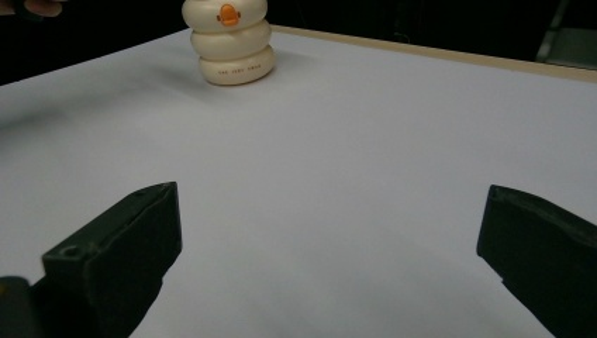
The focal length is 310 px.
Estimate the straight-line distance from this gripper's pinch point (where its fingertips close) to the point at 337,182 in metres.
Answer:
0.121

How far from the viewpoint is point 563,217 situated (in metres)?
0.067

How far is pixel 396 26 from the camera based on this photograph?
155.5 centimetres

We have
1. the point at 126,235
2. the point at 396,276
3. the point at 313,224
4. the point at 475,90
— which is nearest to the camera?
the point at 126,235

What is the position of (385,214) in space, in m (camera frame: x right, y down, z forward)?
(0.057, 0.030, 0.201)

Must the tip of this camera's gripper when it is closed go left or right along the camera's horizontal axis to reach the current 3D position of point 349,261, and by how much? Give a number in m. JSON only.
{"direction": "right", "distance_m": 0.022}

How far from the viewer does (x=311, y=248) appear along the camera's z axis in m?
0.190

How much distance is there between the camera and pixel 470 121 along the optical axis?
10.48 inches

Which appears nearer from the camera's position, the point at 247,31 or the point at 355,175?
the point at 355,175

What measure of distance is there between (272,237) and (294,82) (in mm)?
231

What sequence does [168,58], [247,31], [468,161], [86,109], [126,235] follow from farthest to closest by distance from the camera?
[168,58]
[86,109]
[247,31]
[468,161]
[126,235]

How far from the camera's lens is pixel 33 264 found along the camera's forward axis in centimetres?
20.7

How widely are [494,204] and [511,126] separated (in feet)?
0.726

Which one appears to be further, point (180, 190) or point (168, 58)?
point (168, 58)

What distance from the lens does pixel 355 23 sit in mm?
1540

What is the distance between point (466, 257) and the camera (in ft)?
0.558

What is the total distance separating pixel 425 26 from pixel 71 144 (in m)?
1.578

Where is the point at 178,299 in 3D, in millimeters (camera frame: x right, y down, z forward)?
(-69, 75, 175)

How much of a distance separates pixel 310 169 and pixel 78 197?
19.7cm

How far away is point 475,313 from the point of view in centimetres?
14.7

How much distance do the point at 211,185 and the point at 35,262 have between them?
5.01 inches

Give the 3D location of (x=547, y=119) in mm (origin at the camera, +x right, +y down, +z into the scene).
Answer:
(209, -42, 255)

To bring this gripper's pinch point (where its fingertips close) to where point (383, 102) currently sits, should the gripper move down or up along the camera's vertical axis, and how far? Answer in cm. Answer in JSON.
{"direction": "up", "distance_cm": 7.5}

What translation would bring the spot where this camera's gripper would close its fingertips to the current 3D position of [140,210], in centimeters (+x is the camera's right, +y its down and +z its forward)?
(-4.6, 0.3, -4.1)

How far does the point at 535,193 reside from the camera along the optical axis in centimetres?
19.7

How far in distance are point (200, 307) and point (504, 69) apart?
37.2cm

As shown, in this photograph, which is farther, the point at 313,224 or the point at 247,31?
the point at 247,31
